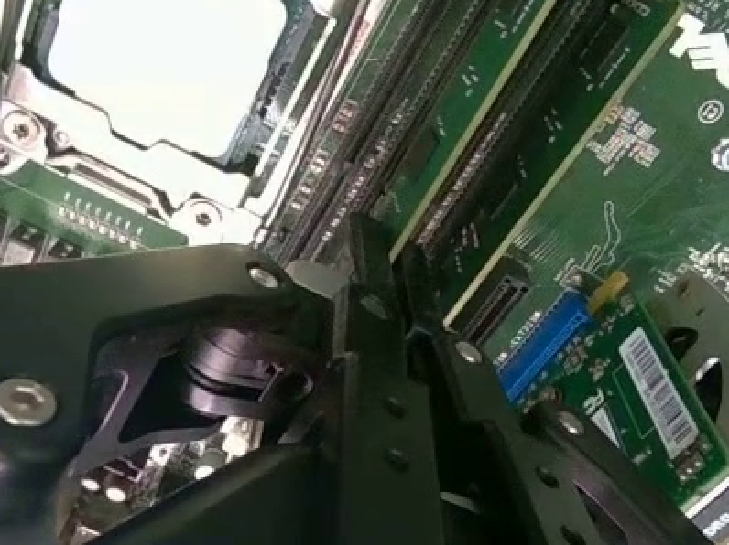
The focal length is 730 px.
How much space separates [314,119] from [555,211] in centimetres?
6.1

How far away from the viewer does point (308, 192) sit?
0.172m

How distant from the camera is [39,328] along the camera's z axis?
78mm

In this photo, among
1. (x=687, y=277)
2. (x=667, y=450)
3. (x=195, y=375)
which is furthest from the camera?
(x=687, y=277)

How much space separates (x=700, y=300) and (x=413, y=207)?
60 millimetres

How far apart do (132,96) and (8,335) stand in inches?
3.72

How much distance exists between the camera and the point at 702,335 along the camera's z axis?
0.143 metres

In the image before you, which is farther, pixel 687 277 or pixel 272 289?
pixel 687 277

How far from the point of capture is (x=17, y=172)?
0.173 meters

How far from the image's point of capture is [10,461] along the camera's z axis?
6.2cm

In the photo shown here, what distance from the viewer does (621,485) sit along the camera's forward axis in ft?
0.356

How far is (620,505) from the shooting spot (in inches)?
4.17

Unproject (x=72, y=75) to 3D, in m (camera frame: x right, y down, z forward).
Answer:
(-0.063, -0.043, 0.155)

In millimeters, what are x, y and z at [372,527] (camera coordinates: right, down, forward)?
(1, 25, 71)

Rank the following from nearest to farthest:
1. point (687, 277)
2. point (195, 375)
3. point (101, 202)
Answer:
point (195, 375) < point (687, 277) < point (101, 202)

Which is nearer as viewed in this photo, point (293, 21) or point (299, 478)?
point (299, 478)

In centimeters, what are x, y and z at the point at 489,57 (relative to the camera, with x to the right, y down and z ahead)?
(2.5, -4.3, 14.7)

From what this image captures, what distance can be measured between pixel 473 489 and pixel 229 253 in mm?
52

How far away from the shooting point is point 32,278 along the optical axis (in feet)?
0.279

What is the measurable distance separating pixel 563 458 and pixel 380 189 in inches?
3.40

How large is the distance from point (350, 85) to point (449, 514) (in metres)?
0.099

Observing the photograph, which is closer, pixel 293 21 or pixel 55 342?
pixel 55 342

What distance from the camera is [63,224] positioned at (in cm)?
18.0
